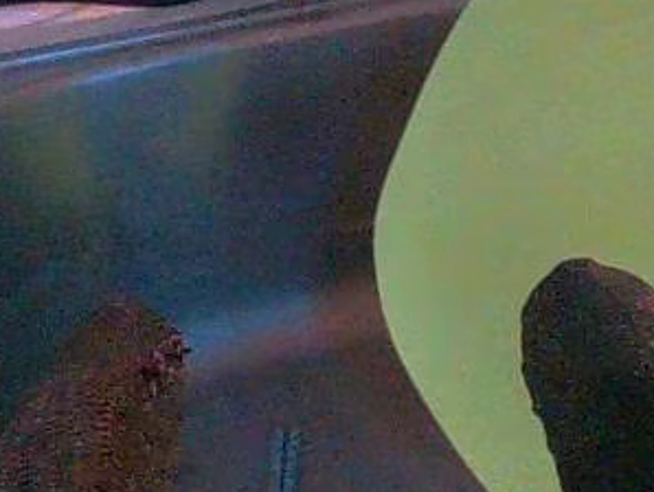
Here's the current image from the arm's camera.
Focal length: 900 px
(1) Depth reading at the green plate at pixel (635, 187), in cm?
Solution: 29.1
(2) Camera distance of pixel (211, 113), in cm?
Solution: 44.7
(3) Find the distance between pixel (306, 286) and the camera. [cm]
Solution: 50.5
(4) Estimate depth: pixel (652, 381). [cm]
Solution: 8.0
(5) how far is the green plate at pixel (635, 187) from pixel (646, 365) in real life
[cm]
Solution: 22.3
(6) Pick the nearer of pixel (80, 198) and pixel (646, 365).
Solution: pixel (646, 365)
